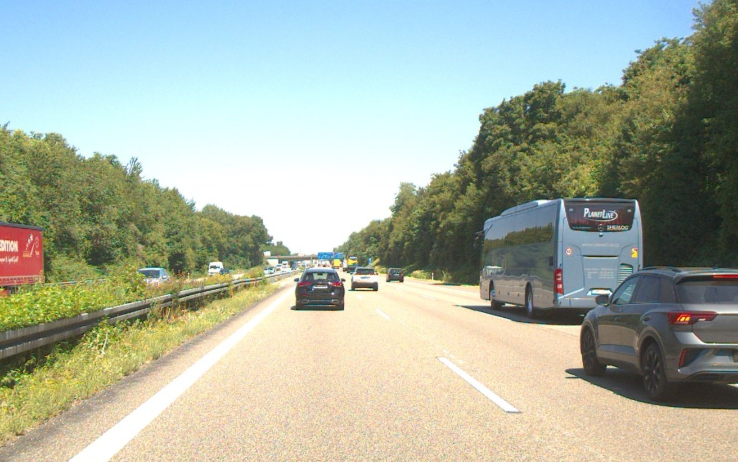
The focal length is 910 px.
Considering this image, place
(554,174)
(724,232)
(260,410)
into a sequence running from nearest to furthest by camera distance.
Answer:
(260,410) < (724,232) < (554,174)

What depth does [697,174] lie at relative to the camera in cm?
4242

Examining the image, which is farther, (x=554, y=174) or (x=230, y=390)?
(x=554, y=174)

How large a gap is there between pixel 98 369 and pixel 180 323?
9.71 meters

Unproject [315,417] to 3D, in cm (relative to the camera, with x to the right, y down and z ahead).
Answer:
(-55, 183, 927)

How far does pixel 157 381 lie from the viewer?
1207cm

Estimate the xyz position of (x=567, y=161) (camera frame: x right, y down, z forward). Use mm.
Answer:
(14230, -4729, 65900)

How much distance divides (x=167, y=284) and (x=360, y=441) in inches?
682

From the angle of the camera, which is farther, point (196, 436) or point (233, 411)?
point (233, 411)

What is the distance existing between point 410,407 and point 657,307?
3457 millimetres

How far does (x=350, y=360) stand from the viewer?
14.9 meters

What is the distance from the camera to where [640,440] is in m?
8.30

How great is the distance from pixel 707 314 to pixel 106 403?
654 cm

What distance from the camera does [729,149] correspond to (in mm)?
37258

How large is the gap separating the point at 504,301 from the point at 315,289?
7.14m

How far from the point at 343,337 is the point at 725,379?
1153 centimetres

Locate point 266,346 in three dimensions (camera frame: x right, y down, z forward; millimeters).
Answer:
(-1974, 2128, 17427)

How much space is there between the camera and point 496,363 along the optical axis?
14824 mm

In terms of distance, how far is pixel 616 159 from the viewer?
57.7m

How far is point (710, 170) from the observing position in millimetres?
40922

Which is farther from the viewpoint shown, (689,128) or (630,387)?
(689,128)

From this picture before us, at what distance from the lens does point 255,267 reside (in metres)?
69.1

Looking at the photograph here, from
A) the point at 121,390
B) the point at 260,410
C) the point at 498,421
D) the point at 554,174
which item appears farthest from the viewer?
the point at 554,174
